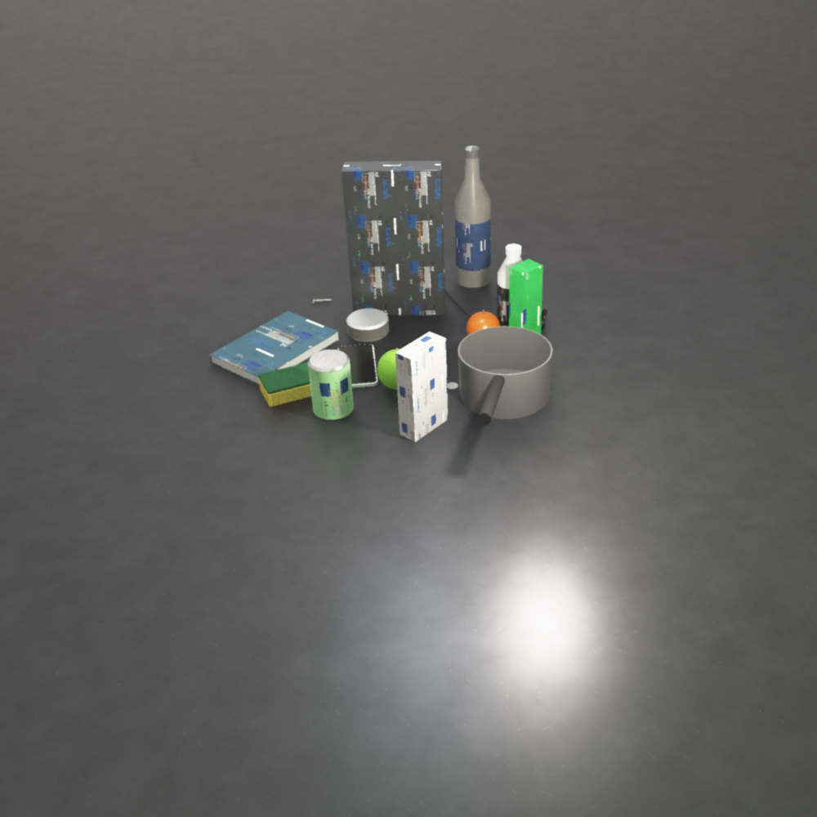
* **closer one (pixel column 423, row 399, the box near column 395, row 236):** Pixel column 423, row 399.
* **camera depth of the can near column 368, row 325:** 7 feet.
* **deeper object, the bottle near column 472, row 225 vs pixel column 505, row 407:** The bottle near column 472, row 225.
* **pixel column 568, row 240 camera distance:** 8 feet.
